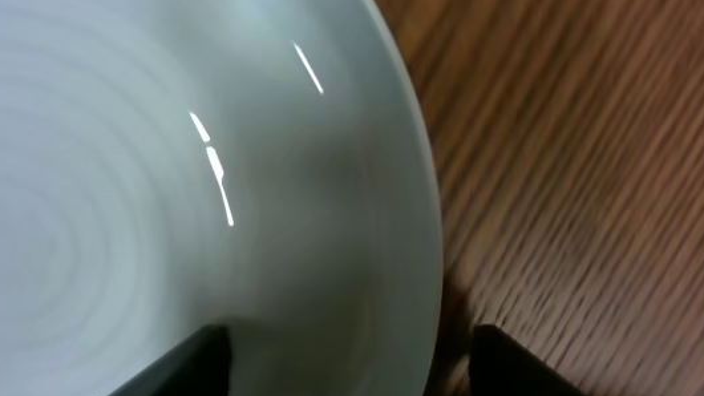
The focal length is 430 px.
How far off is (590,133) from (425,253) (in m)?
0.044

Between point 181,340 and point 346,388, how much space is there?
0.124ft

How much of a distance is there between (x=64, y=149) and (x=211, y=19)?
1.65 inches

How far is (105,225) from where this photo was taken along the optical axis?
0.302 feet

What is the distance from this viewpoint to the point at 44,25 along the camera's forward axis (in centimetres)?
8.4

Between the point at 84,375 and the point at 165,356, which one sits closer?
the point at 165,356

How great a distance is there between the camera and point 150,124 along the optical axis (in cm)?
8.9

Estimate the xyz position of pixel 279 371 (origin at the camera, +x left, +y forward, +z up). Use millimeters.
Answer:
(16, 95, -38)

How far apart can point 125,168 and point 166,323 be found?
1.40 inches

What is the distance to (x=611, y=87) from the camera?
0.300 ft

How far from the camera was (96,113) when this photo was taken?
0.088 meters

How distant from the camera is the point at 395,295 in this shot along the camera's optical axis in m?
0.092

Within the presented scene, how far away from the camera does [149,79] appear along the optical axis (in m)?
0.087

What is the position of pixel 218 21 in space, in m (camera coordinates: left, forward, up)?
(0.027, 0.085, 0.035)

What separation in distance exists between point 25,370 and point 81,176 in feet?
0.156

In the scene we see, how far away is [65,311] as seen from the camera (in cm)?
9.5

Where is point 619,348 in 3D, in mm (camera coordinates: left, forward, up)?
(-62, 101, -35)

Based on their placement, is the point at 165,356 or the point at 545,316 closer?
the point at 165,356

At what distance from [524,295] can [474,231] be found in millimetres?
19

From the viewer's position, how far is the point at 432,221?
90mm
